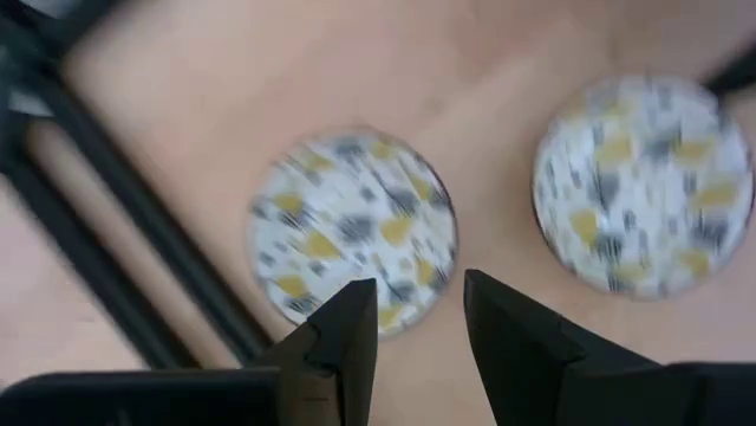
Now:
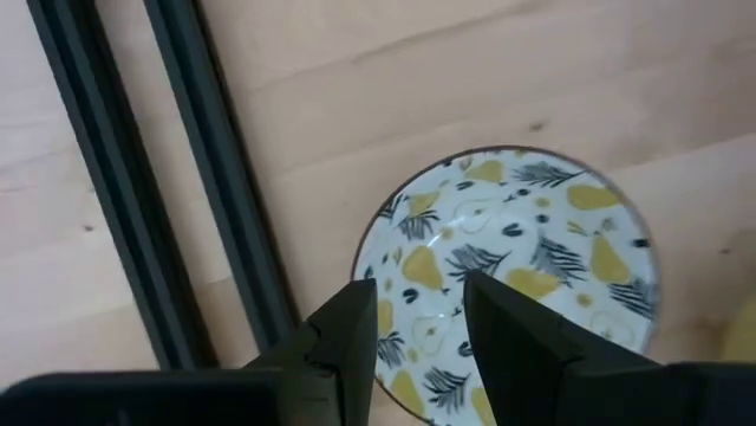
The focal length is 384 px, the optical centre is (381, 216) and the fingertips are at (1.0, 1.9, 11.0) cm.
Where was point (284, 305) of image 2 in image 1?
[233, 308]
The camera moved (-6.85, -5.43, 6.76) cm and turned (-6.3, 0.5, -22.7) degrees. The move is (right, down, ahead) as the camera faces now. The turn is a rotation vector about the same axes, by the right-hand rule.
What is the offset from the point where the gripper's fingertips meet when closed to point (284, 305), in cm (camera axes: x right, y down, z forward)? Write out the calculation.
Same point in image 1: (233, 308)
Lens distortion: small
With the camera's turn undone = (233, 308) rotated by (6.3, -0.5, 22.7) degrees = (215, 202)
Shift in y = 202 − 305 = -103 px
Pixels from centre = 202 − 216 = -14 px
Depth = (focal length × move down − pixels from centre × move ahead) / shift = (384 × (-5.43) − (-14) × 6.76) / (-103) = (-2085.12 − (-94.64)) / (-103) = -1990.48 / (-103) = 19.3 cm
Right of the camera = (x − centre x) × depth / focal length = (284 − 381) × 19.3 / 384 = -4.9 cm
Down from the camera = (y − centre y) × depth / focal length = (305 − 216) × 19.3 / 384 = 4.5 cm
Offset = (right, down, depth) − fingertips = (-4.9, 4.5, 19.3) − (1.0, 1.9, 11.0) = (-5.9, 2.6, 8.3) cm
Between the fingers? no
